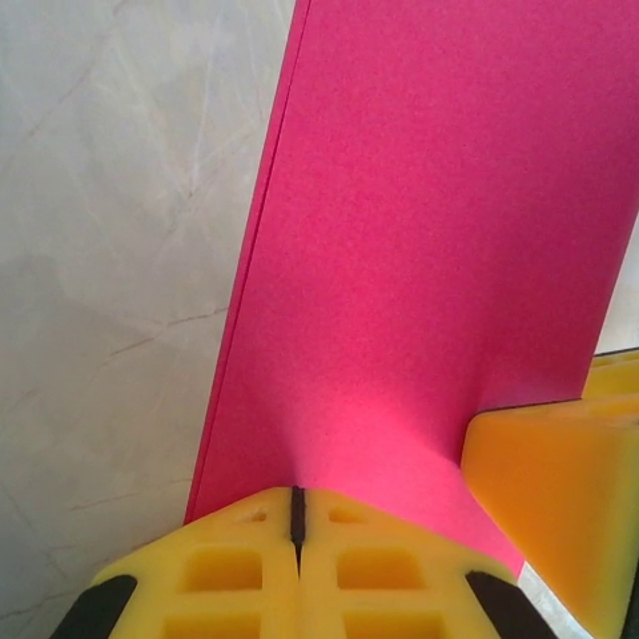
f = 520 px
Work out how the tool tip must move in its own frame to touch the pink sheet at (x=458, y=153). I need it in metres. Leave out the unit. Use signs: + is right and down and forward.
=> [0.028, -0.059, 0.025]
